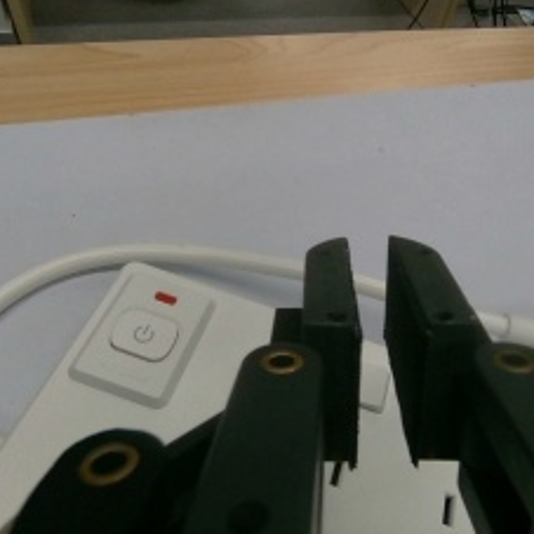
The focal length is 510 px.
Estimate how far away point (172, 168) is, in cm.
22.9
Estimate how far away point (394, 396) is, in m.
0.152
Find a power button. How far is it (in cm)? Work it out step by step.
Location: (144, 332)
Opposite edges: (116, 324), (172, 344)
Size in the image = sqrt((172 - 116)^2 + (344 - 324)^2) = 59 px
Actual size: about 1.7 cm
Depth = focal length * actual size / size in the image = 510 * 1.7 / 59 = 14.7 cm
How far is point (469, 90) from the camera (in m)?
0.312
